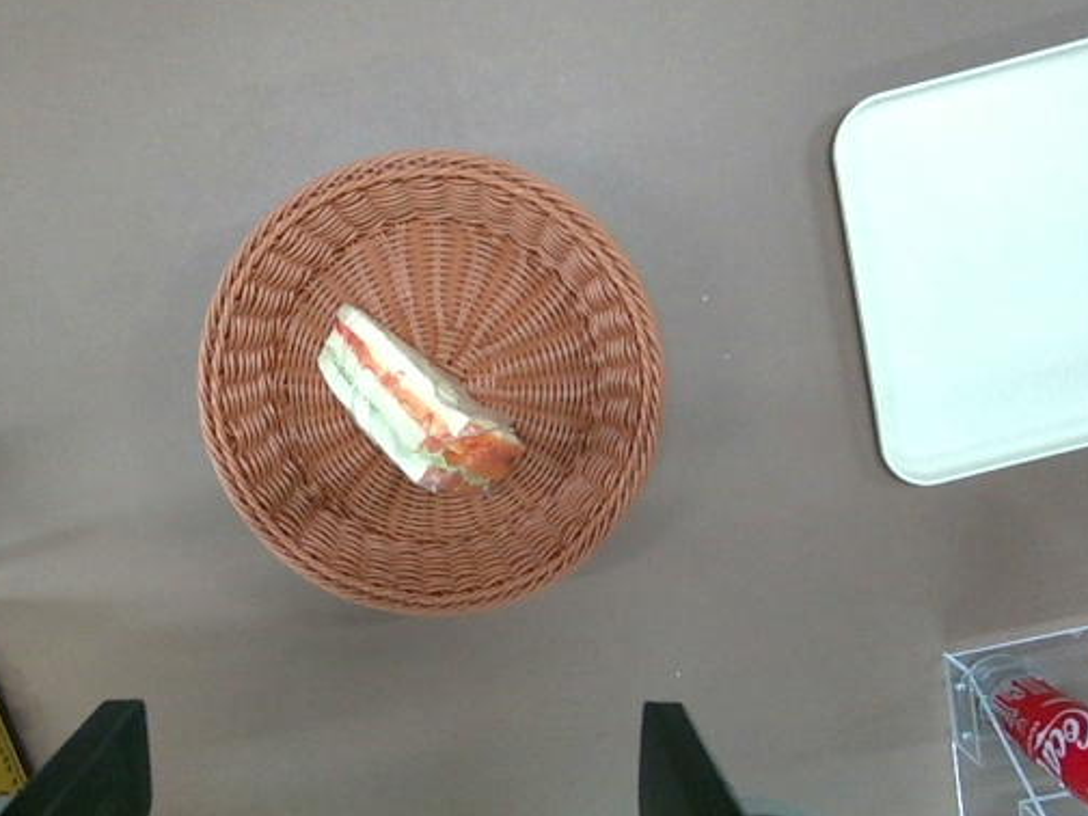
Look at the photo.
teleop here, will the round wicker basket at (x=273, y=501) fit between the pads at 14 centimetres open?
no
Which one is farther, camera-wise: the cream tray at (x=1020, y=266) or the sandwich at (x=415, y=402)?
the cream tray
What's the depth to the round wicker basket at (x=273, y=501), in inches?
21.8 inches
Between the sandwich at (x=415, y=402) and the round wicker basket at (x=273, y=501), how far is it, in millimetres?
141 millimetres
